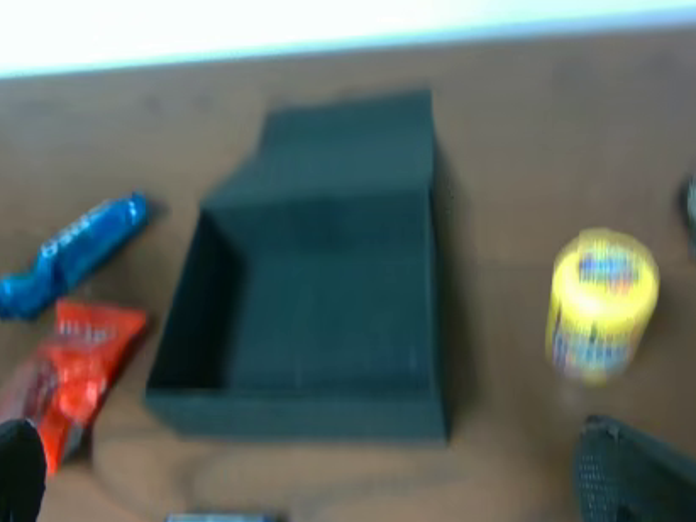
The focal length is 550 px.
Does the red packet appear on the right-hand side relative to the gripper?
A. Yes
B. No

B. No

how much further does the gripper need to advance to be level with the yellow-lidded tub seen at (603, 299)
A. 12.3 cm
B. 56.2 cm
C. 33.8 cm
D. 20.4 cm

D. 20.4 cm

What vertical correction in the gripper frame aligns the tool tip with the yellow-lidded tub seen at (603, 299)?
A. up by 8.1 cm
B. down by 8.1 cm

B. down by 8.1 cm

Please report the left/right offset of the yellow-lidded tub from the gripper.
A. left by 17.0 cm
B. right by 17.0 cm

B. right by 17.0 cm

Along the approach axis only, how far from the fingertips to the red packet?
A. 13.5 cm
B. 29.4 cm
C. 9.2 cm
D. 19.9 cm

B. 29.4 cm

